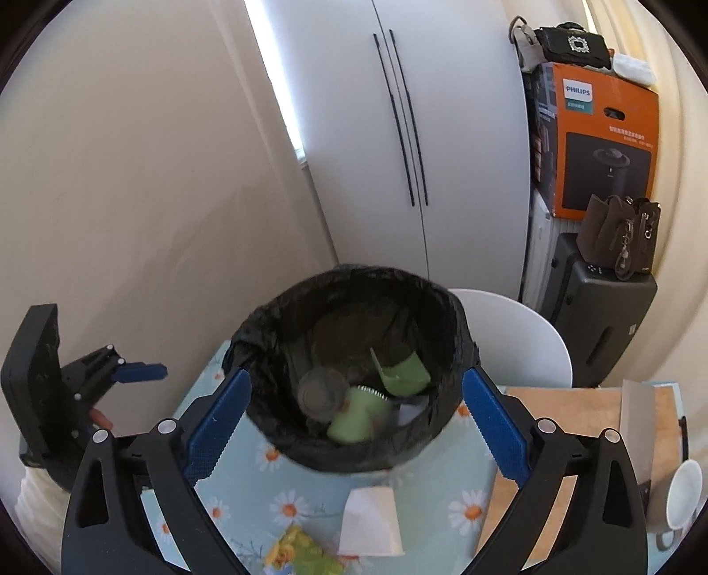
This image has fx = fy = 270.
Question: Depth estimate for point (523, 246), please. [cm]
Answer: 106.8 cm

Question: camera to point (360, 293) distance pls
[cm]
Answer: 37.5 cm

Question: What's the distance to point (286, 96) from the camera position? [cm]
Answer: 95.5 cm

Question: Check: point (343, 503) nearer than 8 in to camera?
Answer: no

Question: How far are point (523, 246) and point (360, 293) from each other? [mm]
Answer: 1063 mm

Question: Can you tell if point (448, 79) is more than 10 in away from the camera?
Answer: yes

